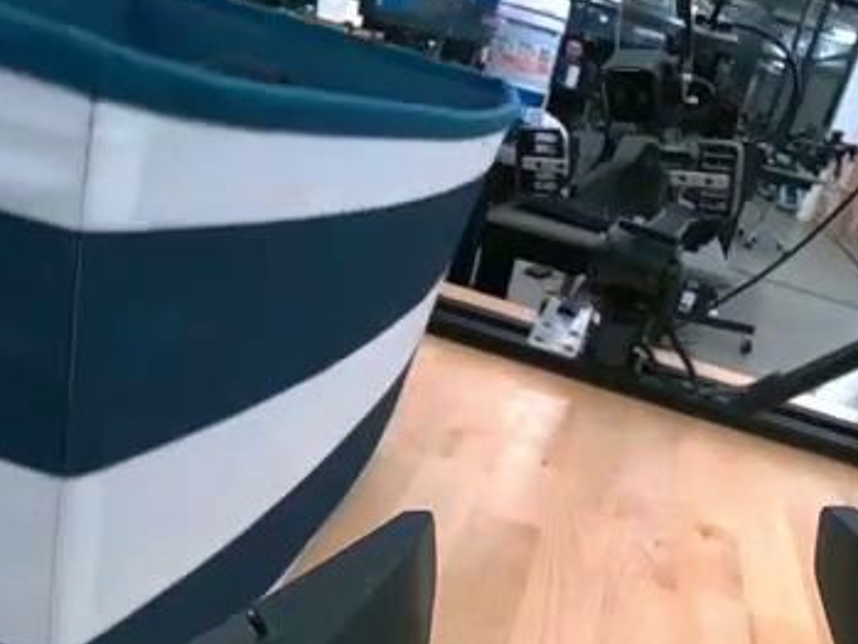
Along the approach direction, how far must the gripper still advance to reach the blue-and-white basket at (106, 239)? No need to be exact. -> 7 cm
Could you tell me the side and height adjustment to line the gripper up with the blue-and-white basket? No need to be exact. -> Left: 10 cm, up: 3 cm
